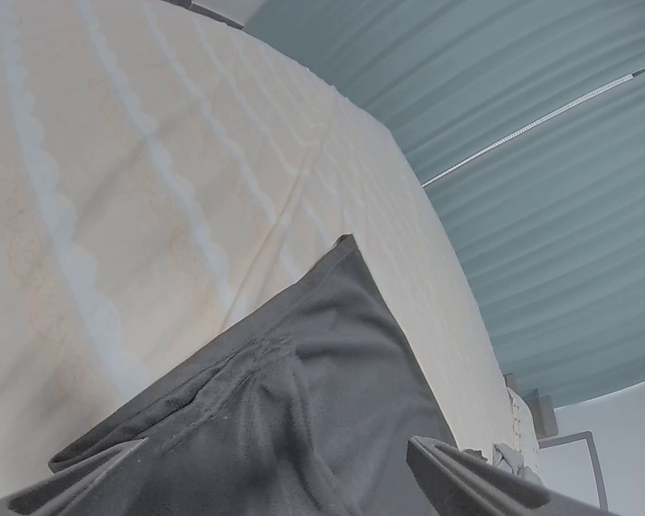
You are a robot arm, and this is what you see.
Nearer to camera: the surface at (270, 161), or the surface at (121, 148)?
surface at (121, 148)
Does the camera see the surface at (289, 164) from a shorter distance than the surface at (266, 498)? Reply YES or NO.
NO
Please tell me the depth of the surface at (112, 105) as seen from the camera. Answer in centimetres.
14.6
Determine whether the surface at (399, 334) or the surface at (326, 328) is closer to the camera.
surface at (326, 328)
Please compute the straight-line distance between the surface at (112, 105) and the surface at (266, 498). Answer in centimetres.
25.5
